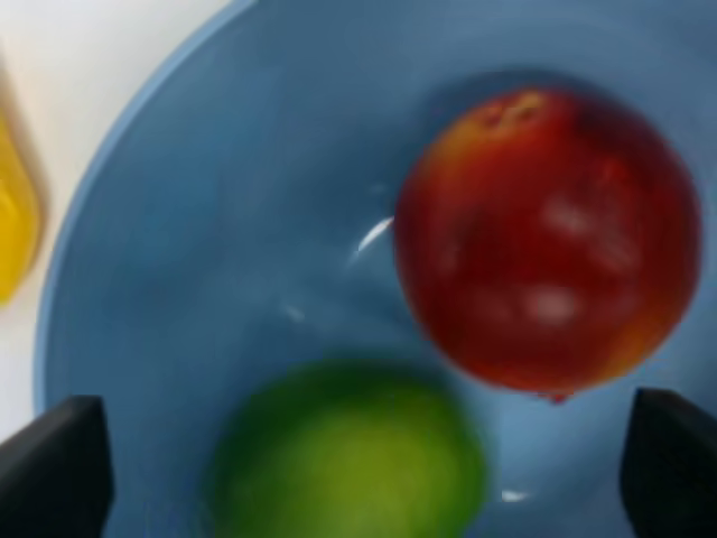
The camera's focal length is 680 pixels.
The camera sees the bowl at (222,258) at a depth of 8 in.
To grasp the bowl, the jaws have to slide left.
